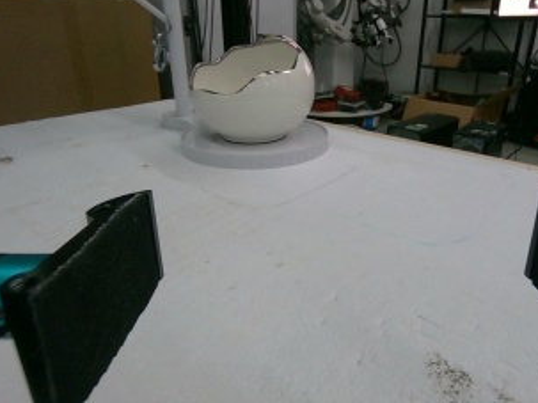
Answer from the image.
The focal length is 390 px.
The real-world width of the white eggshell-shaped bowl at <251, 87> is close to 13cm.
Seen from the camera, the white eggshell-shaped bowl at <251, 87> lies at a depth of 36cm.
